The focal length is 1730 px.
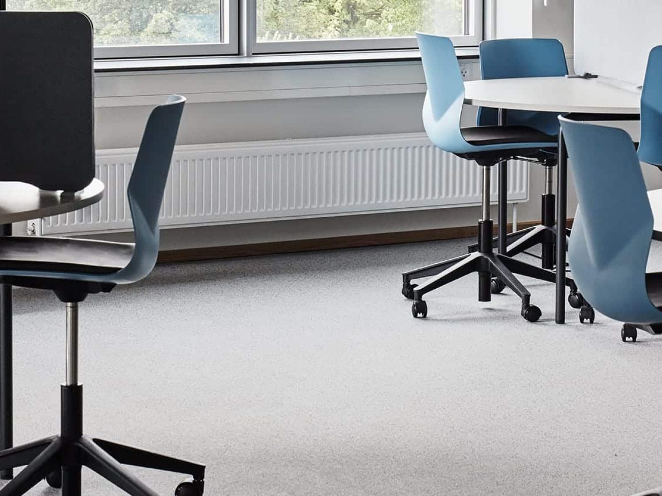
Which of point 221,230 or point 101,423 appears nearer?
point 101,423

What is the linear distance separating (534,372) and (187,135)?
282 cm

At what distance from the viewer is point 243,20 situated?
800cm

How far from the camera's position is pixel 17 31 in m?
3.61

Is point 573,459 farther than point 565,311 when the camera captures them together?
No

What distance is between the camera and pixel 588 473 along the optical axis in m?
4.19

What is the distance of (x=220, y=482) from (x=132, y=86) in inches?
139

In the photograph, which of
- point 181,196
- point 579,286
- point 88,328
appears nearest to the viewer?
point 579,286

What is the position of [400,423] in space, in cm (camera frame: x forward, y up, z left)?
(471, -48, -19)

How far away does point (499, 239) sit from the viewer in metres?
7.07

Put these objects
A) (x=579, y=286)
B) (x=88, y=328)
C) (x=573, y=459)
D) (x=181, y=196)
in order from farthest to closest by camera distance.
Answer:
(x=181, y=196) → (x=88, y=328) → (x=573, y=459) → (x=579, y=286)

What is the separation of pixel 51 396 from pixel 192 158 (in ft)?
8.61

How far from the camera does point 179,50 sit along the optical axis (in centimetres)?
789

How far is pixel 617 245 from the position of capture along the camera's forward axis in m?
3.17

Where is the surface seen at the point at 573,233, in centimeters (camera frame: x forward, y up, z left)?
(351, 3, -49)

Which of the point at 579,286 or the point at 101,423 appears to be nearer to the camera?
the point at 579,286

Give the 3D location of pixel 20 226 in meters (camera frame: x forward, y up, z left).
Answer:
(7.19, 0.09, 1.29)

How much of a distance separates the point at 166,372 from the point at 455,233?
3439 millimetres

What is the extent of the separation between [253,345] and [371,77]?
248 cm

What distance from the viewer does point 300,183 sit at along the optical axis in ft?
25.8

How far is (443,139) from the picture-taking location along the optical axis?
6517mm

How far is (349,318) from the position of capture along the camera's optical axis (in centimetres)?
635

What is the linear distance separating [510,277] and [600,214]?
3313 millimetres
